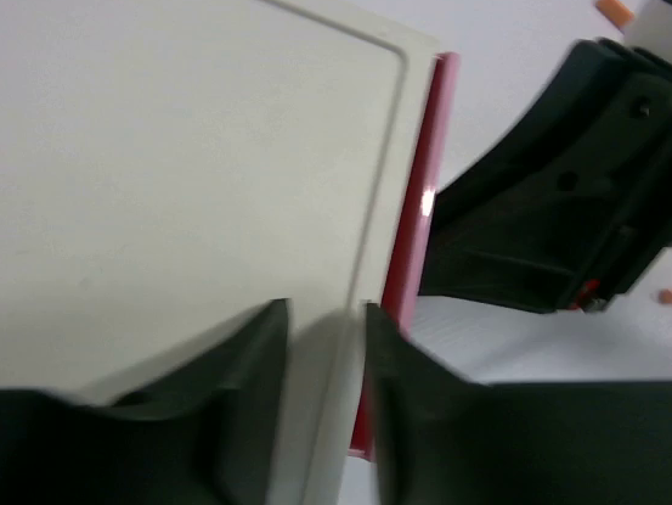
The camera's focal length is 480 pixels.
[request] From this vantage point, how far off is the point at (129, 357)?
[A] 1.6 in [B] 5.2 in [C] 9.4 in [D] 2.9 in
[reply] [B]
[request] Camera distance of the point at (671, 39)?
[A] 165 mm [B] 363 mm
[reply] [A]
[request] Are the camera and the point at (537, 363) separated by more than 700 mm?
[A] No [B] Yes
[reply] [A]
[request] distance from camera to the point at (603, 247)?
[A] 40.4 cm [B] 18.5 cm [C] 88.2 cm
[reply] [B]
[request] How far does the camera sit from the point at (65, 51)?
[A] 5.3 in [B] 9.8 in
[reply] [A]
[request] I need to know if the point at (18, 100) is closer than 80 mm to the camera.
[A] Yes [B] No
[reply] [B]
